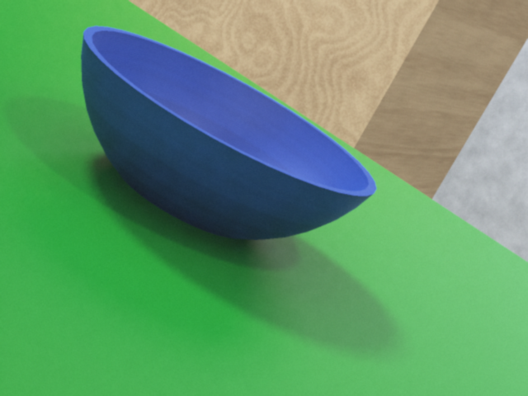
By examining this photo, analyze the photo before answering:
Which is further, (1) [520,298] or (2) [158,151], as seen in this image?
(1) [520,298]

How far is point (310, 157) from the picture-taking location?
0.531m

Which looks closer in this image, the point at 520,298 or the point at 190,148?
the point at 190,148

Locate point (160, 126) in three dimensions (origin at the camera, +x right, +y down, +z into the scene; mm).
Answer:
(-31, -22, 443)

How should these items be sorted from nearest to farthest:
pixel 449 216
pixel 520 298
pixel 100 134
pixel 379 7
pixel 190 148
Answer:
pixel 190 148, pixel 100 134, pixel 520 298, pixel 449 216, pixel 379 7

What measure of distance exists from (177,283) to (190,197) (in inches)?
1.78

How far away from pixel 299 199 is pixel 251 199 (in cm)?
1.5

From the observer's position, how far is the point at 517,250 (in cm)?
404.9

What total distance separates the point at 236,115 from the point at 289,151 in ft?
0.081

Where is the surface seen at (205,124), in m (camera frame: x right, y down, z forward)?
(-0.022, -0.027, 0.538)

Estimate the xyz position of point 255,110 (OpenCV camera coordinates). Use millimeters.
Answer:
(-3, -32, 542)

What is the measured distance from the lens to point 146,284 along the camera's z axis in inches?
15.93

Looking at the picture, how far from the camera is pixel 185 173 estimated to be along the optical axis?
0.449 meters

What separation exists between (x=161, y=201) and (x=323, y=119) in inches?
44.58

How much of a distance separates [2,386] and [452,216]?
1.440 feet

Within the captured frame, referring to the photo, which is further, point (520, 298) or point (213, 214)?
point (520, 298)

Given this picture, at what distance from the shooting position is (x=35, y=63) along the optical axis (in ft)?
1.857

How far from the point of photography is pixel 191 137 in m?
0.440

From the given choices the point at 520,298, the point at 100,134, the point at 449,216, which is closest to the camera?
the point at 100,134

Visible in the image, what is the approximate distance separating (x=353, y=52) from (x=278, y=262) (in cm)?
110.6

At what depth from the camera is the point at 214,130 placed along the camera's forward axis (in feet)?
1.765

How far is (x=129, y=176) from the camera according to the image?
470 mm

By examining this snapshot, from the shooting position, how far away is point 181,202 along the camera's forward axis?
1.512 ft
